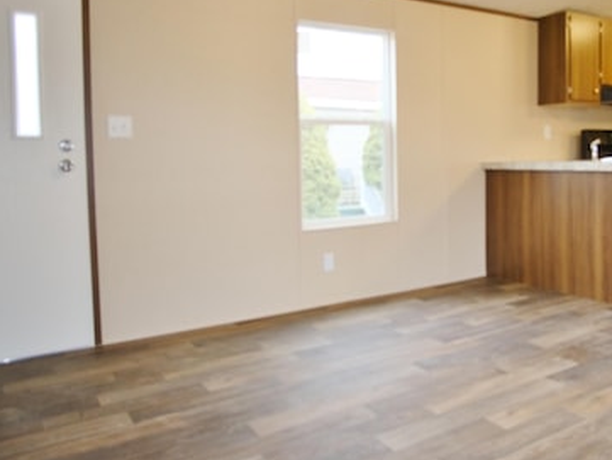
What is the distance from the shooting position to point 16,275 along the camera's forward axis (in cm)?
319

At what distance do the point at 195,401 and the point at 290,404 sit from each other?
42 centimetres

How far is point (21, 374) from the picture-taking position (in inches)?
121

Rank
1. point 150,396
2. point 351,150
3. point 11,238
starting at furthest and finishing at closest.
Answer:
1. point 351,150
2. point 11,238
3. point 150,396

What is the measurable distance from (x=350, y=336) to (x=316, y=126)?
1.46m

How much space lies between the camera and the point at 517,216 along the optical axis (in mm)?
4305

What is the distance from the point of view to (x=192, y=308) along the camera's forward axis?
11.6 ft

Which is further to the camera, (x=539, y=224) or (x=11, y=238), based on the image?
(x=539, y=224)

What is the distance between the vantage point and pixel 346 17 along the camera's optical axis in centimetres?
378

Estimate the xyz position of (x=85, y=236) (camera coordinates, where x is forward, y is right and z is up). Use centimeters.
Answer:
(327, -117, -2)

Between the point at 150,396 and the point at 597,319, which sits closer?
the point at 150,396

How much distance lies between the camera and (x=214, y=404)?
2538mm

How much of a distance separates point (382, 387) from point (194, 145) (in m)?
1.82

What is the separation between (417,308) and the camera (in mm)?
3830

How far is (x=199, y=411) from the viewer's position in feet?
8.15

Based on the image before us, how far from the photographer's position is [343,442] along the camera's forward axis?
83.6 inches

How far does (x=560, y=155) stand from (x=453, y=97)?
1450 mm

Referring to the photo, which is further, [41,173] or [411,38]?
[411,38]

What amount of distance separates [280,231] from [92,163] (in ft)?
3.85

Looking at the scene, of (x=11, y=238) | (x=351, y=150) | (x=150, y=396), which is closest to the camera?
(x=150, y=396)

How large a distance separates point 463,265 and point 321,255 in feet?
4.48

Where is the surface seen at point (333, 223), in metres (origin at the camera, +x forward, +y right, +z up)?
(3.97, 0.20, 0.05)

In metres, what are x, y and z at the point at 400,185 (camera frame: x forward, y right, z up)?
(4.13, 0.72, 0.33)
